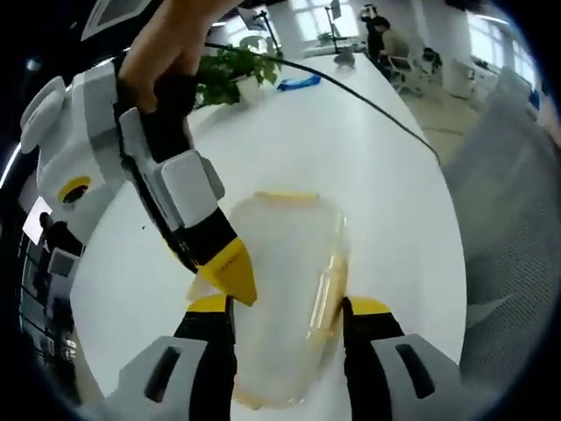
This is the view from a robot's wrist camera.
| the white table located at (351, 159) z distance from camera (centimetres) | 28 |
| more distant: the spot at (160, 81) or the green plant located at (232, 74) | green plant located at (232, 74) |
| distance from the spot at (382, 279) to the white table located at (351, 159) (centimetres) | 19 |
| lens-to-spot at (169, 253) distance (centimetres) | 27 |
| closer: the spot at (393, 252) or the spot at (373, 96) | spot at (393, 252) |
